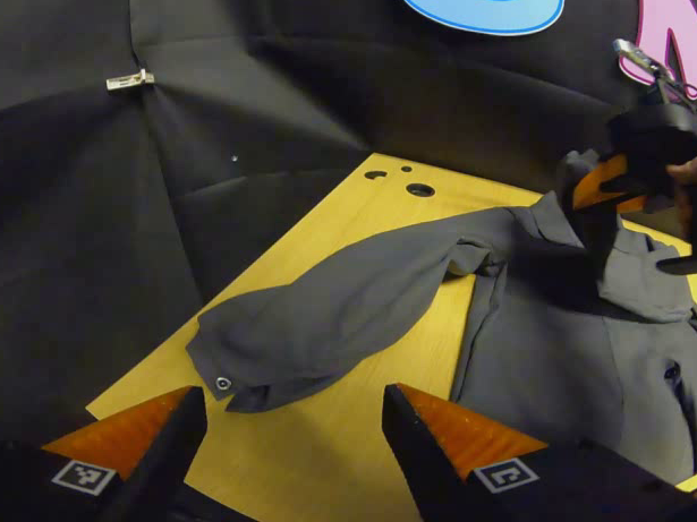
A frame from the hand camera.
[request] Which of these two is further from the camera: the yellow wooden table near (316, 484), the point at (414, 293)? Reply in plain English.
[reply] Of the pair the yellow wooden table near (316, 484) and the point at (414, 293), the one farther out is the point at (414, 293).
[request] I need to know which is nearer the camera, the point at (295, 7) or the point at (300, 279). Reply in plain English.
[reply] In this photo, of the point at (295, 7) and the point at (300, 279), the one closer to the camera is the point at (300, 279).
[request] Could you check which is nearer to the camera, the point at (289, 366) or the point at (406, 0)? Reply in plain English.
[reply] Comparing the point at (289, 366) with the point at (406, 0), the nearer to the camera is the point at (289, 366).
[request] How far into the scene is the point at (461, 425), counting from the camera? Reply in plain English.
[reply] The point at (461, 425) is at a depth of 4.6 inches.
